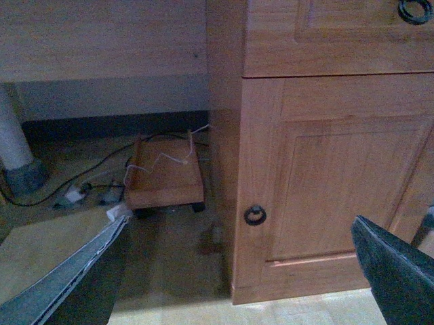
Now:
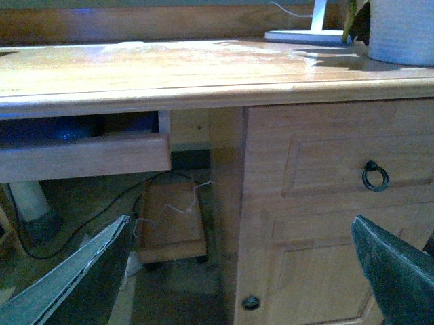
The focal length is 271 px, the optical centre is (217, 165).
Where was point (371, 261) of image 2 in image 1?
on the gripper
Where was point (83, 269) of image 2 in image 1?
on the gripper
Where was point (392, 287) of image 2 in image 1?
on the gripper
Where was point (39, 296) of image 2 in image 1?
on the gripper
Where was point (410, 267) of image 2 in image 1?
on the gripper
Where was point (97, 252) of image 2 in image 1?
on the gripper
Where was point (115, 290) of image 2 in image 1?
on the gripper
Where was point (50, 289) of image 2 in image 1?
on the gripper
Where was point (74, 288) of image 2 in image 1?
on the gripper
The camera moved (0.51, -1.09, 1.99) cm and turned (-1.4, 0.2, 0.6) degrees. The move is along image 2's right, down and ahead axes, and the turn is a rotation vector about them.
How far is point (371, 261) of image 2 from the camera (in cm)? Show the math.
Same point in image 1: it moves with the camera, so can't triangulate
Depth ~ 8.9 cm
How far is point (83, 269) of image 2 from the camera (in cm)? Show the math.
Same point in image 1: it moves with the camera, so can't triangulate
Depth ~ 7.1 cm
